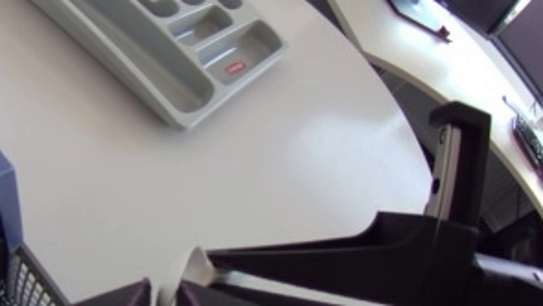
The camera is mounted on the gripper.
distance camera point (15,0)
(Unit: centimeters) Format: JSON Answer: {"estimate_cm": 43.2}
In terms of distance from the camera, does point (356,253) exceed point (427,78)? Format: JSON Answer: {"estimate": false}
Compare the depth of point (111,48) and point (435,268); which is closer to the camera? Format: JSON Answer: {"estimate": "point (435,268)"}
